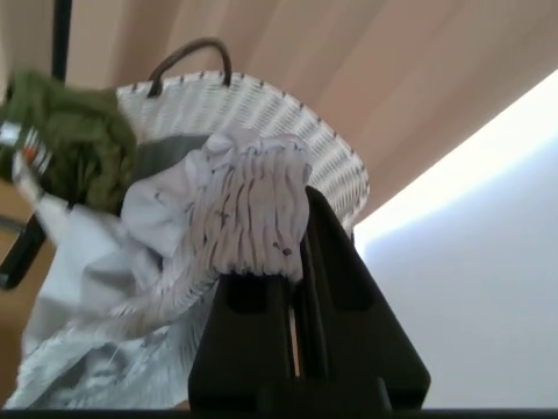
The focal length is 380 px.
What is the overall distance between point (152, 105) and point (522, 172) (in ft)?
2.277

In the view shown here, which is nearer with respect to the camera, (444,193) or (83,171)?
(83,171)

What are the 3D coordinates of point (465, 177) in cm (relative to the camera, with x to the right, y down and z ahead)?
(40.6, -7.0, 85.4)

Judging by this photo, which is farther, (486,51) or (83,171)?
(486,51)

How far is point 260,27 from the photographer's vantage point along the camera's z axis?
2.409ft

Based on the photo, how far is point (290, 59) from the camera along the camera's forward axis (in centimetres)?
78.8

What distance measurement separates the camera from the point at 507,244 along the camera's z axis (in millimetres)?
760

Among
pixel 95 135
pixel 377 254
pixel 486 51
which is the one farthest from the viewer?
pixel 377 254

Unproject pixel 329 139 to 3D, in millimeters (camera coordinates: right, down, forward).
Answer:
(87, -123, 675)

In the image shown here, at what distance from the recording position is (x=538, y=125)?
0.743 metres

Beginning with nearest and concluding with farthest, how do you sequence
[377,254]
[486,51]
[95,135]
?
[95,135]
[486,51]
[377,254]

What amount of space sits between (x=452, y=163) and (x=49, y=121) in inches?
31.07

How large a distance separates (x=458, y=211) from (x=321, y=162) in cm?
37.3

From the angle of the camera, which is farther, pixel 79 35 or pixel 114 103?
pixel 79 35

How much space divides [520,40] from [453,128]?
19.0 centimetres

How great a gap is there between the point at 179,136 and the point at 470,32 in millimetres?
542

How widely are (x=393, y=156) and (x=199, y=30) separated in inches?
19.87

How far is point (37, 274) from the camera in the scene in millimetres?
700

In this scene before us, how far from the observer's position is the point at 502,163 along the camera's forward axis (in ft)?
2.601

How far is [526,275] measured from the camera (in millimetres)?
721

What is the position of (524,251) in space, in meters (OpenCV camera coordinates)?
(0.457, 0.079, 0.733)

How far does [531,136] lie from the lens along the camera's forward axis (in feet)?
2.450

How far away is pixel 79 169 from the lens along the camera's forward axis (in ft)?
1.416
